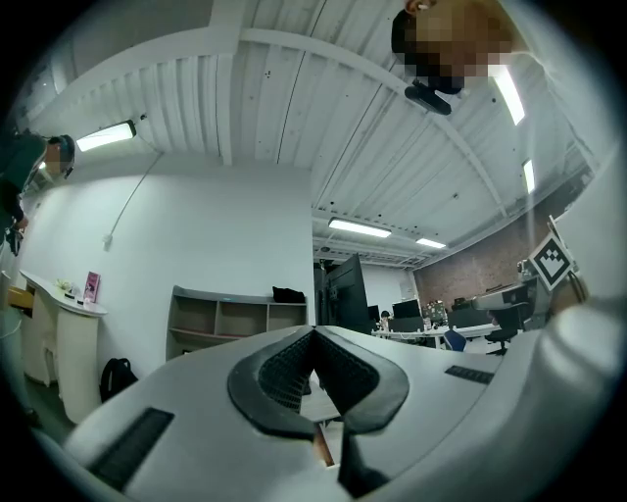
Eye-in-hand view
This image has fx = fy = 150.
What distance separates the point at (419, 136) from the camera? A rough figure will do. Along the camera's viewing axis, the point at (419, 136) is 1.3 m out.
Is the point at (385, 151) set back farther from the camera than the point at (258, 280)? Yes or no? yes
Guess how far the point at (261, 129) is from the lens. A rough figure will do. The camera sees the point at (261, 129) at a depth of 1.3 m.
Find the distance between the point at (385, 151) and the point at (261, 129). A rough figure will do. The 3D distance between the point at (385, 151) and the point at (261, 129) comes to 1.5 m.
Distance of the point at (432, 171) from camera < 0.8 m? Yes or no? no
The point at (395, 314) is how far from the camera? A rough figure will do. The estimated depth of the point at (395, 314) from the camera is 2.6 m.
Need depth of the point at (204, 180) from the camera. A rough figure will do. The point at (204, 180) sits 1.3 m from the camera.
